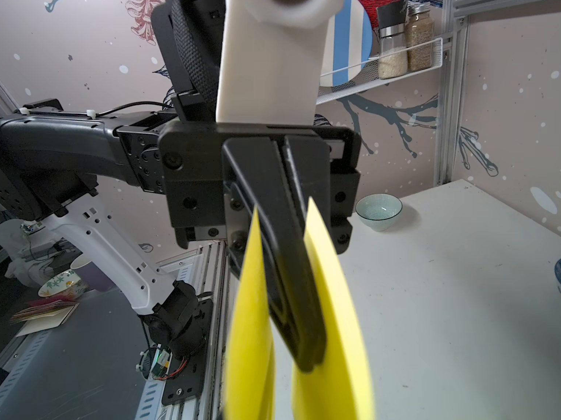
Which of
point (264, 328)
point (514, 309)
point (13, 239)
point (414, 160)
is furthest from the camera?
point (13, 239)

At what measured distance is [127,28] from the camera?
531 mm

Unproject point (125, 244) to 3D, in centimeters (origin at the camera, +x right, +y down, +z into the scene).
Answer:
(-24.6, 5.2, 40.4)

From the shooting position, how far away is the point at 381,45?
21.12 inches

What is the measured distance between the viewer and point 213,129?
114mm

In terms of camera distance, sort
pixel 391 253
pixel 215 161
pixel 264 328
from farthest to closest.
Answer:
pixel 391 253 > pixel 215 161 > pixel 264 328

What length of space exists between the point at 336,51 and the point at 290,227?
0.588 meters

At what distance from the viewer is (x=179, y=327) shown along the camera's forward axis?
0.449 metres

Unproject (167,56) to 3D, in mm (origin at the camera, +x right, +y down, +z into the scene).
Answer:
(-79, -101, 178)

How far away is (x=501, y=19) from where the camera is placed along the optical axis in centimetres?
49.7

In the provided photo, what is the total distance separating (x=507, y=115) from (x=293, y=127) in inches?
26.67

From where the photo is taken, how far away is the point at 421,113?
0.687 meters

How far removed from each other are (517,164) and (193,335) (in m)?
0.793

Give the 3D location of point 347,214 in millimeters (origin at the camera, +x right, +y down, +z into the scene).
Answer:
(41, 2, 150)

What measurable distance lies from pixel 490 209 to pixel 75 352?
1.044 m

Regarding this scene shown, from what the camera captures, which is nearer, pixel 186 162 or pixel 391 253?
pixel 186 162

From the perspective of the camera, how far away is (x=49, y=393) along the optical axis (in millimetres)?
525

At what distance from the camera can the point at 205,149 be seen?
111mm

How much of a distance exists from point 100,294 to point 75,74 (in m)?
0.542

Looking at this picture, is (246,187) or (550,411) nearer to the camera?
(246,187)

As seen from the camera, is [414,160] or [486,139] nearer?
[486,139]

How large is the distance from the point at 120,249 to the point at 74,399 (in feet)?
1.113

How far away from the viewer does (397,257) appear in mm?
551
